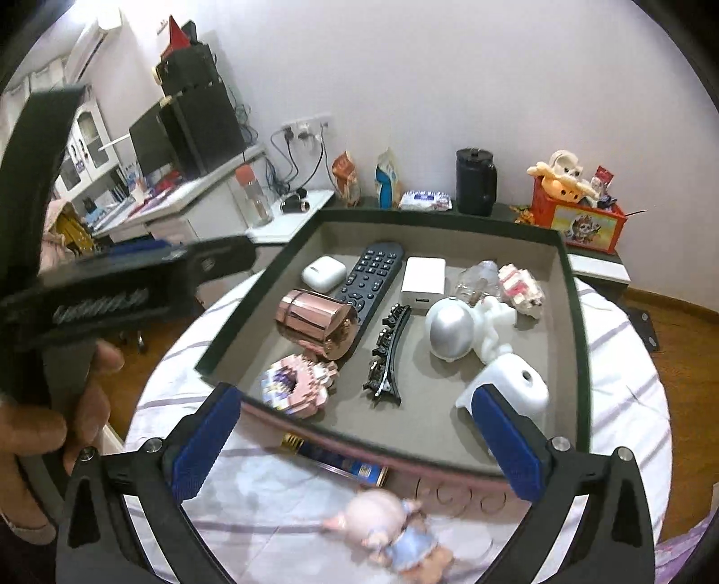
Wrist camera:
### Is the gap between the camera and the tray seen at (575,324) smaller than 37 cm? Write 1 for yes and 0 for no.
1

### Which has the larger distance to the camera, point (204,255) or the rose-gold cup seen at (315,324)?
rose-gold cup seen at (315,324)

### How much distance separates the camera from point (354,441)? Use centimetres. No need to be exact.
14

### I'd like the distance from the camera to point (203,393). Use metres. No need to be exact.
0.24

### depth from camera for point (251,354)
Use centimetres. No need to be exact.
25

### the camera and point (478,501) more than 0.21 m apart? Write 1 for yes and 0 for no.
0

